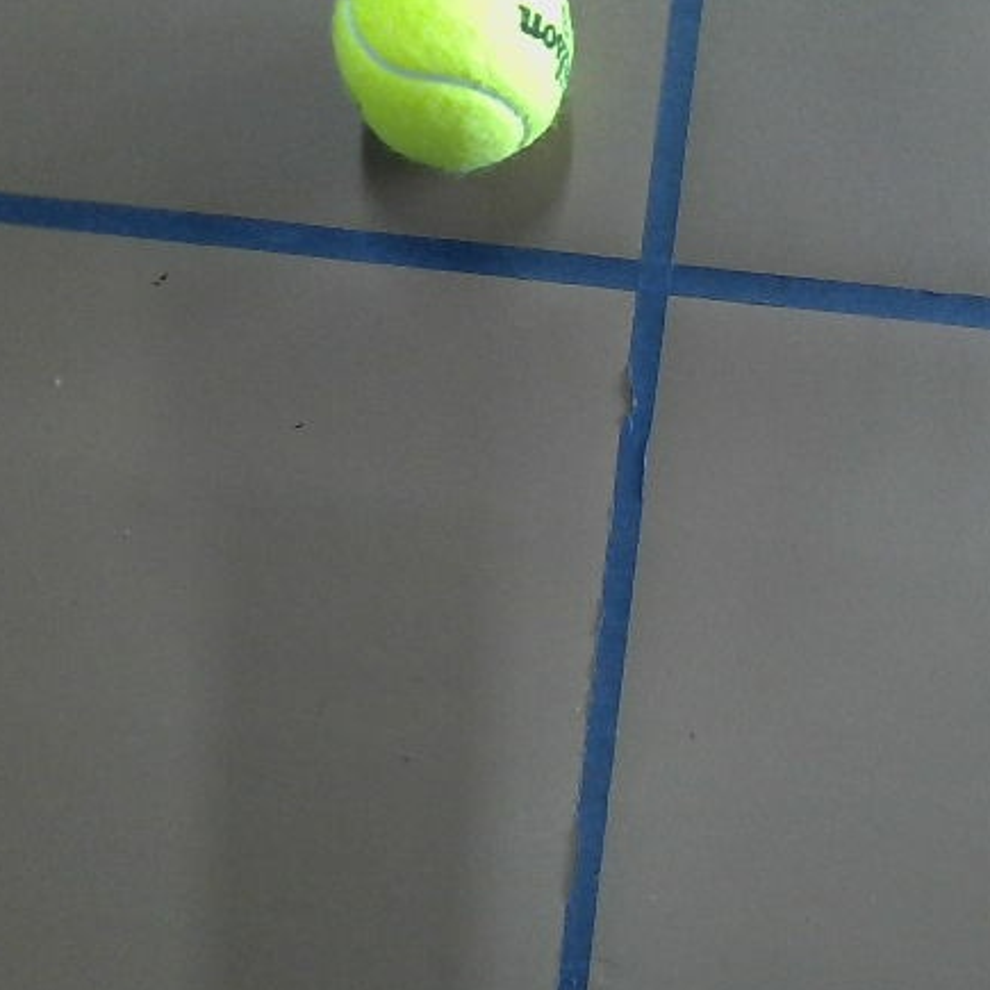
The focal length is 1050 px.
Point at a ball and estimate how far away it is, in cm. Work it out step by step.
Position in the image: (451, 33)
Endpoints: (337, 58), (572, 58)
Size in pixels = 572 - 337 = 235 px
Real size: about 6.4 cm
Depth = focal length * real size / size in pixels = 1050 * 6.4 / 235 = 28.6 cm
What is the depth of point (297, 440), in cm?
34.3
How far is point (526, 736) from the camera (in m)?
0.347
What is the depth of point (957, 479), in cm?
33.8
